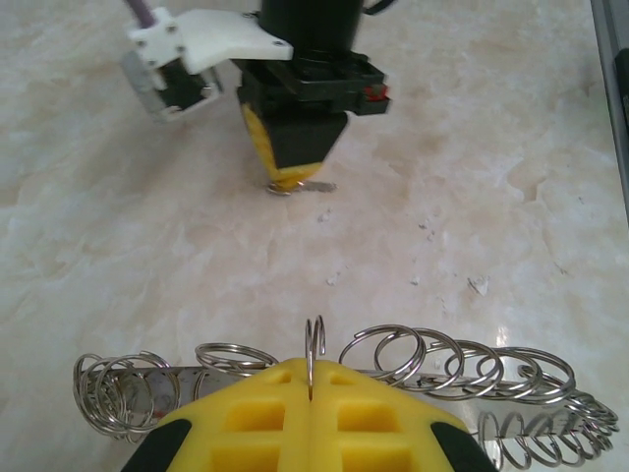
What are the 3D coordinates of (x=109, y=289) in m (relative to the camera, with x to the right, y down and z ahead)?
(-0.129, 0.033, 0.250)

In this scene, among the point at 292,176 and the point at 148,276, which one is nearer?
the point at 148,276

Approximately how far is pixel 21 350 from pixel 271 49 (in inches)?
8.84

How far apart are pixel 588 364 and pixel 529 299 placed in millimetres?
47

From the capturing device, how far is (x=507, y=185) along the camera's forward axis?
0.992ft

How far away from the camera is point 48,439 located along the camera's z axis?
0.664 feet

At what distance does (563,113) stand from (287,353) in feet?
1.084

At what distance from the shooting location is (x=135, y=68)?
0.596 ft

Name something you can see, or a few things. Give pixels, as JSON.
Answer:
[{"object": "keyring", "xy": [442, 359]}]

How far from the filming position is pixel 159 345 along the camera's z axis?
0.230 m

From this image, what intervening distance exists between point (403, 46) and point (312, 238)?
263mm

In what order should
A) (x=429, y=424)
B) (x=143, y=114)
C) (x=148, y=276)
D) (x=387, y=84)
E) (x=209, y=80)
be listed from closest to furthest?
(x=429, y=424), (x=209, y=80), (x=148, y=276), (x=143, y=114), (x=387, y=84)

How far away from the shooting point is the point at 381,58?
39.5 cm

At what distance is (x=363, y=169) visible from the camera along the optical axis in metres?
0.310

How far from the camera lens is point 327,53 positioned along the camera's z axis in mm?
207

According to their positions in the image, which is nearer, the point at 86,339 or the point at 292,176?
the point at 86,339

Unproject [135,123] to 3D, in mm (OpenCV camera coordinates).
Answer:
(-152, -102, 338)

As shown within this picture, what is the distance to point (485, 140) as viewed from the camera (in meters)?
0.331
